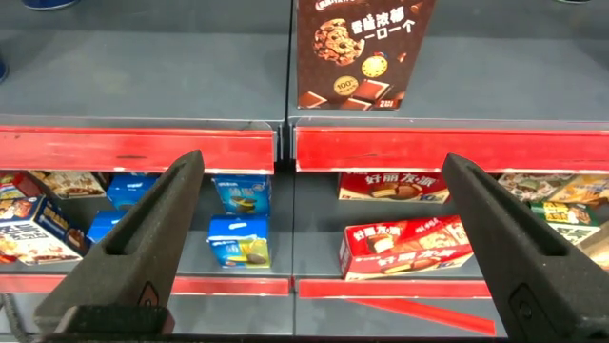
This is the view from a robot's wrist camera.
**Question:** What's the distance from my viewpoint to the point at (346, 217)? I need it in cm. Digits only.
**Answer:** 67.2

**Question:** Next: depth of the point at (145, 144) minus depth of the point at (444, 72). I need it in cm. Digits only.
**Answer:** -4.6

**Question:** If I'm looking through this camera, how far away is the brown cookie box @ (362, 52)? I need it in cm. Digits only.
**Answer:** 23.7

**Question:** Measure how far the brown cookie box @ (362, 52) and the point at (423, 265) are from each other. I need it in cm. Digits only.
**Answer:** 46.8

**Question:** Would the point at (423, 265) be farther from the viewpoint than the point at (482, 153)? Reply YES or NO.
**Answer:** YES

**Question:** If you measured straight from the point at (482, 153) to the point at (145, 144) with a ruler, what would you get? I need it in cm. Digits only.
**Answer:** 30.3

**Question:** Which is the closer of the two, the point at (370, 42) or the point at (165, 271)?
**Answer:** point at (165, 271)

